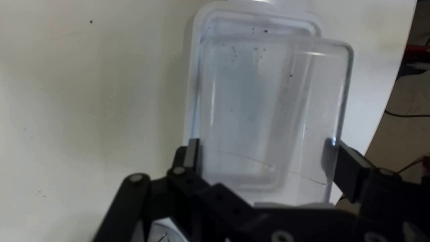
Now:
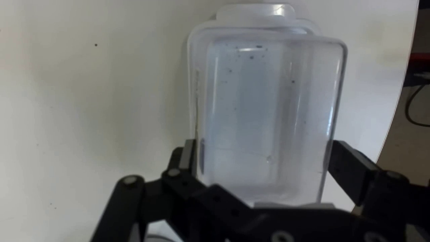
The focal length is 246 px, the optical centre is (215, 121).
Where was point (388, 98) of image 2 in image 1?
[382, 89]
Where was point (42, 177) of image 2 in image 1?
[30, 165]
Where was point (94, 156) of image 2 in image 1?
[87, 143]
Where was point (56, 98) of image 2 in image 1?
[46, 82]
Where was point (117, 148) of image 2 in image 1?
[112, 136]
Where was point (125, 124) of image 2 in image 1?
[121, 110]
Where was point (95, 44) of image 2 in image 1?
[90, 24]
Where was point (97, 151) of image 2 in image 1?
[90, 139]
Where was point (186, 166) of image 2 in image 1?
on the gripper
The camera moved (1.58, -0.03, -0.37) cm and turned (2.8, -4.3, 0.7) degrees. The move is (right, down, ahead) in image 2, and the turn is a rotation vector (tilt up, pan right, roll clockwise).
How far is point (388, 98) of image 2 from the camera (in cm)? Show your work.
Same point in image 1: (382, 89)
Lens distortion: small
Without the rotation = (382, 89) rotated by (-2.8, 4.3, -0.7) degrees = (409, 97)
Parallax in x = 409 - 388 = 21 px
Pixels from centre = 409 - 215 = 194 px
Depth = (focal length * move right - pixels from centre * move ahead) / parallax = (246 * 1.58 - 194 * (-0.37)) / 21 = (388.68 - (-71.78)) / 21 = 460.46 / 21 = 21.9 cm
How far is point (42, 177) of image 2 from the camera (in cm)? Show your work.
Same point in image 1: (30, 165)
Lens distortion: small
Without the rotation = (30, 165) rotated by (-2.8, 4.3, -0.7) degrees = (56, 177)
Parallax in x = 56 - 42 = 14 px
Pixels from centre = 56 - 215 = -159 px
Depth = (focal length * move right - pixels from centre * move ahead) / parallax = (246 * 1.58 - (-159) * (-0.37)) / 14 = (388.68 - 58.83) / 14 = 329.85 / 14 = 23.6 cm
